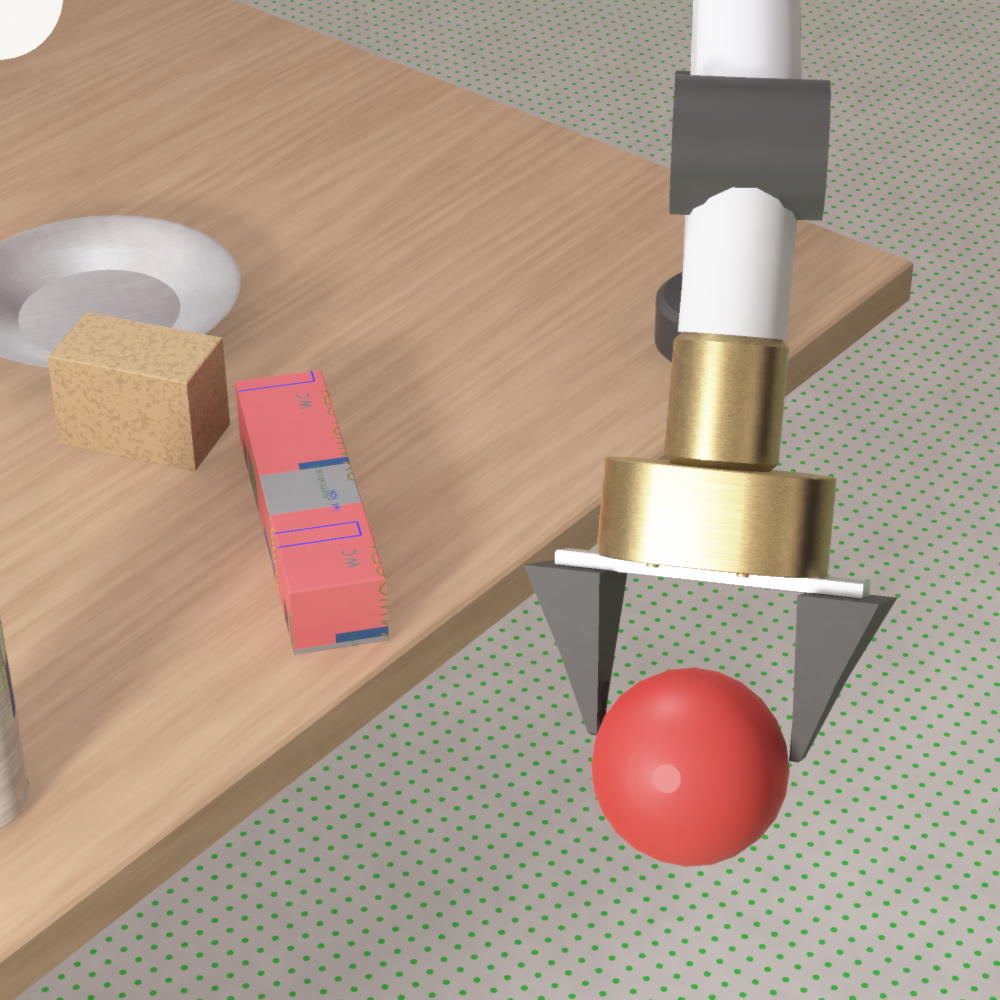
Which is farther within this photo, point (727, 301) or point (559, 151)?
point (559, 151)

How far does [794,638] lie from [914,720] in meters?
0.144

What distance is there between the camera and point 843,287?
4.836 feet

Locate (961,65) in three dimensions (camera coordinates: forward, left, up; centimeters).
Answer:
(311.4, -58.1, 54.7)

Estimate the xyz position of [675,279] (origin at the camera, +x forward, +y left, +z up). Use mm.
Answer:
(1417, -100, 126)

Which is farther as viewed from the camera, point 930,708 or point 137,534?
point 930,708

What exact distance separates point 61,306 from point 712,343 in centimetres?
65.0

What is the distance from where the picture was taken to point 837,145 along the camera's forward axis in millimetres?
2952

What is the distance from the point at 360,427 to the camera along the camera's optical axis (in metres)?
1.363

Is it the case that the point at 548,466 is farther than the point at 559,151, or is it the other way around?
the point at 559,151

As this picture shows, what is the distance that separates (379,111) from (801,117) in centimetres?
79.4

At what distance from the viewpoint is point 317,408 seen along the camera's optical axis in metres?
1.308

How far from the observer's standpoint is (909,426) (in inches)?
98.04

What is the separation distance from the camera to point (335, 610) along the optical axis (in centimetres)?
119.8

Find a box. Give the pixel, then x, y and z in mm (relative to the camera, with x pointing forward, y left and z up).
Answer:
[140, 391], at (1309, 190, 57)

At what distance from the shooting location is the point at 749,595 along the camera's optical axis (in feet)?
7.474

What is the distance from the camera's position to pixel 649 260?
1.500 metres

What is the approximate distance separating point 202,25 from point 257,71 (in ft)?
0.275
